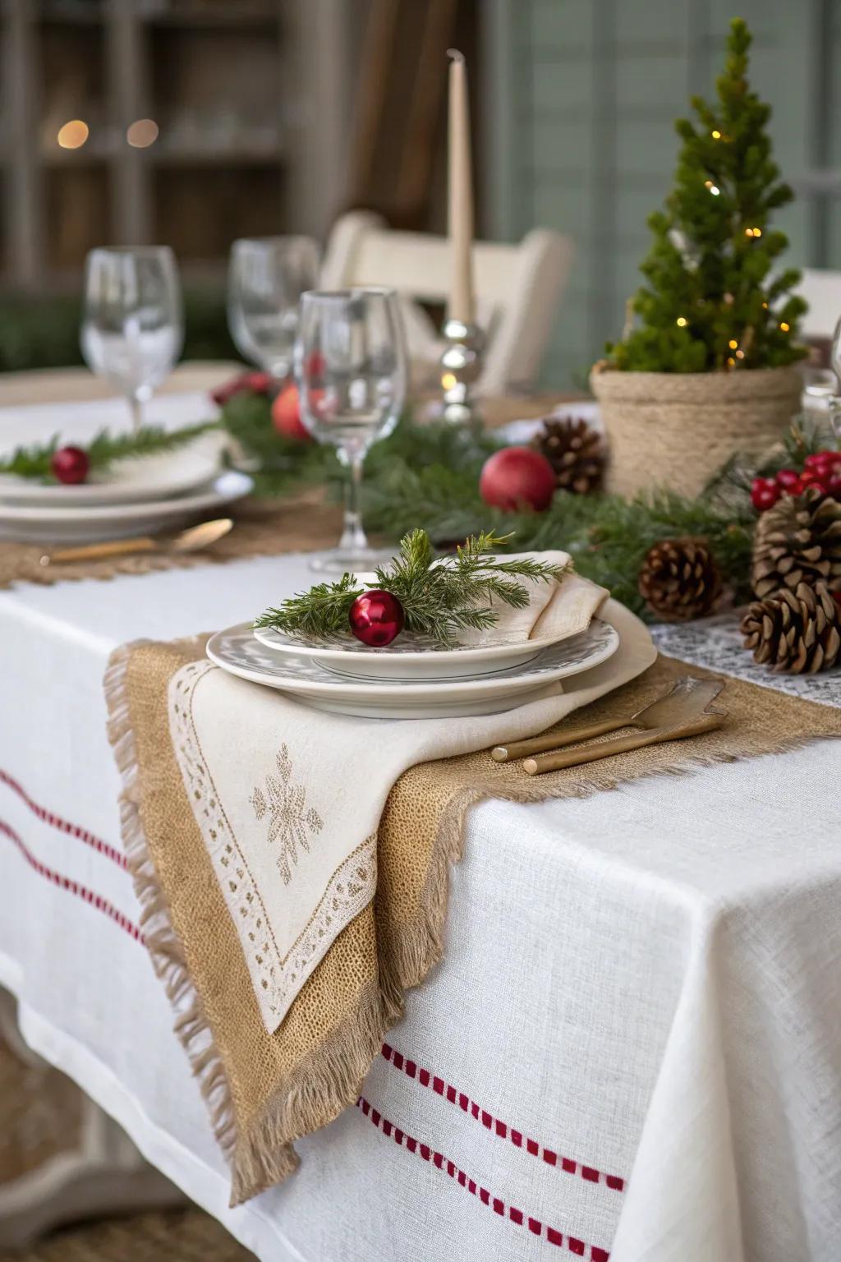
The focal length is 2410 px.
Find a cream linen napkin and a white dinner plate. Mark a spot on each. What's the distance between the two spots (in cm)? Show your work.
Cream linen napkin: pixel (324, 796), depth ≈ 146.3 cm
White dinner plate: pixel (419, 690), depth ≈ 147.1 cm
Offset across the image ≈ 8.6 cm
Depth offset = 147.1 - 146.3 = 0.8 cm
Straight-line distance = sqrt(offset across the image^2 + depth offset^2) = sqrt(8.6^2 + 0.8^2) = 8.6 cm
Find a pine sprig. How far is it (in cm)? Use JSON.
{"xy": [421, 591], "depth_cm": 153.9}
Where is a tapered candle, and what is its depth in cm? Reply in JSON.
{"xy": [461, 193], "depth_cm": 223.3}
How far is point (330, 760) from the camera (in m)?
1.462
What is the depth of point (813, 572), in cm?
161.8
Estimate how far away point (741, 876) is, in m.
1.307
